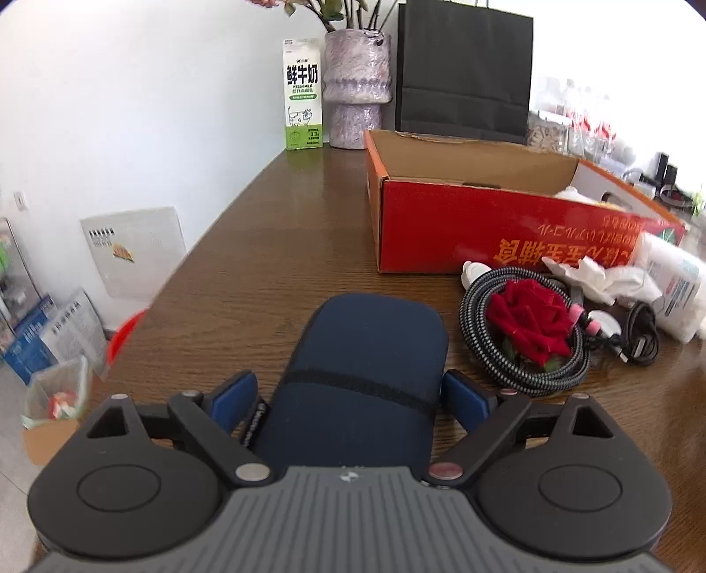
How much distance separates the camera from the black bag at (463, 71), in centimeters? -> From the lens, the black bag at (463, 71) is about 47.9cm away.
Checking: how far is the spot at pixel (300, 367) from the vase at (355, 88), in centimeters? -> In the real scene, the spot at pixel (300, 367) and the vase at (355, 88) are separated by 54.7cm, point to point.
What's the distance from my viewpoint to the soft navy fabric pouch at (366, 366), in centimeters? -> The camera sees the soft navy fabric pouch at (366, 366) at a depth of 13.3cm.
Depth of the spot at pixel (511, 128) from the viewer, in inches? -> The spot at pixel (511, 128) appears at a camera distance of 20.7in.
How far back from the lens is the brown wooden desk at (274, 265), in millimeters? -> The brown wooden desk at (274, 265) appears at a camera distance of 253mm.
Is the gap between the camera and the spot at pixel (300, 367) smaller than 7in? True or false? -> True
